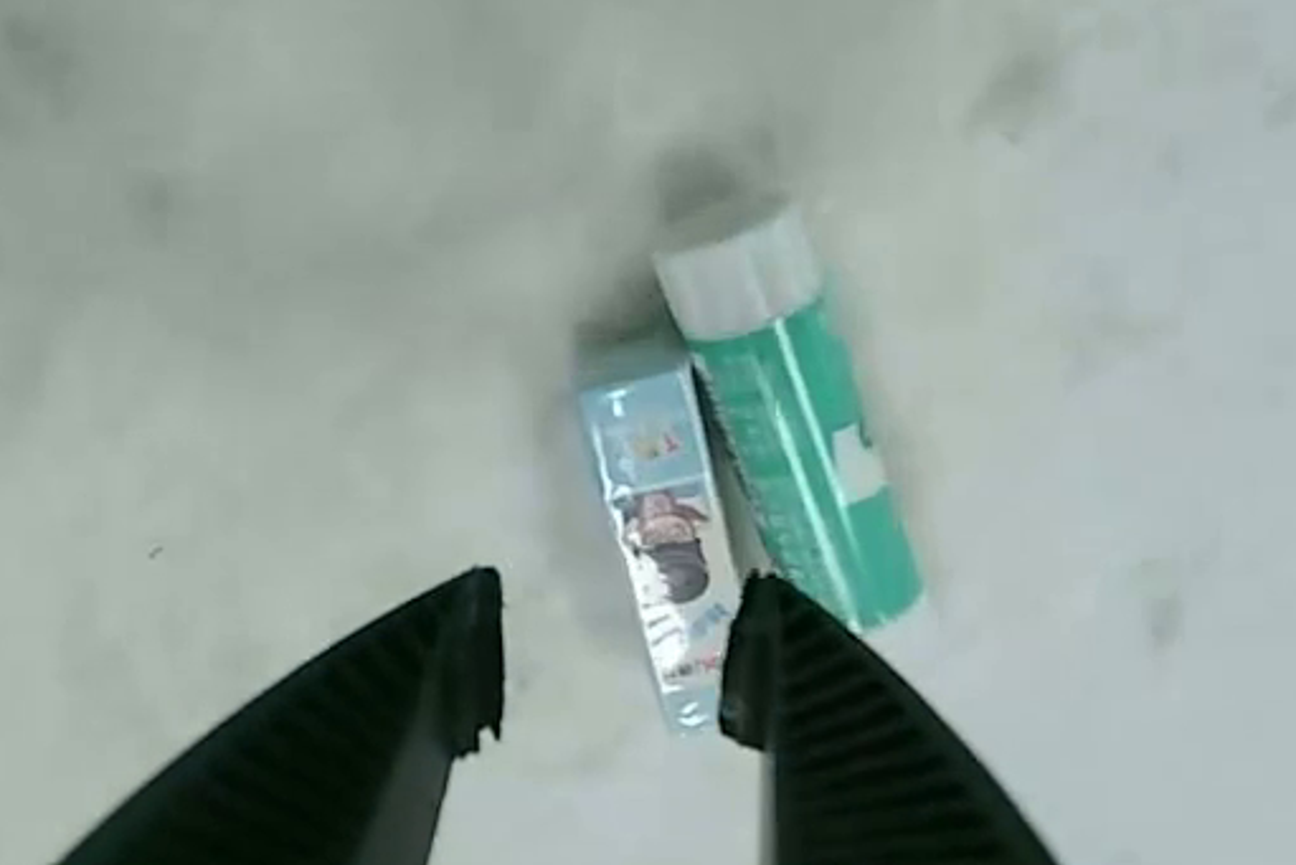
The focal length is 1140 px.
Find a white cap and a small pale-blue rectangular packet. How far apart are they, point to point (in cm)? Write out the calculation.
White cap: pixel (741, 272), depth ≈ 14.8 cm
Small pale-blue rectangular packet: pixel (660, 544), depth ≈ 16.2 cm
Gap in the image plane ≈ 3.8 cm
Depth gap = 16.2 - 14.8 = 1.4 cm
Straight-line distance = √(gap in the image plane² + depth gap²) = √(3.8² + 1.4²) = 4.0 cm
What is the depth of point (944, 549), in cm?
18.1
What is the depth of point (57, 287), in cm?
16.1
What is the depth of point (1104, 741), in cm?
19.5
